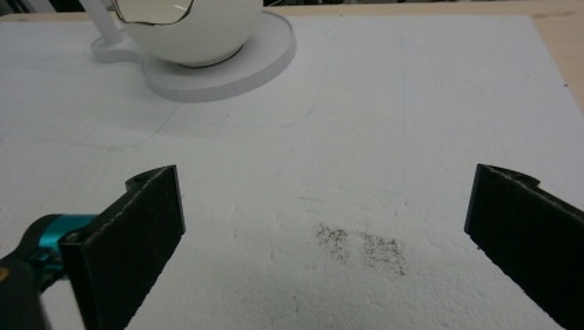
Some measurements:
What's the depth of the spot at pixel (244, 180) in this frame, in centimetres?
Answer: About 21.5 cm
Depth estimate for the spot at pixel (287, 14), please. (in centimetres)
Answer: About 41.5 cm
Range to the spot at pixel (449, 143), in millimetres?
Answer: About 215 mm
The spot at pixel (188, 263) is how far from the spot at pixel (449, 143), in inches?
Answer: About 7.7 in
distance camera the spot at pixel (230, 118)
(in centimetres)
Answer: About 26.2 cm
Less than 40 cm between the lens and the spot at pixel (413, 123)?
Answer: Yep
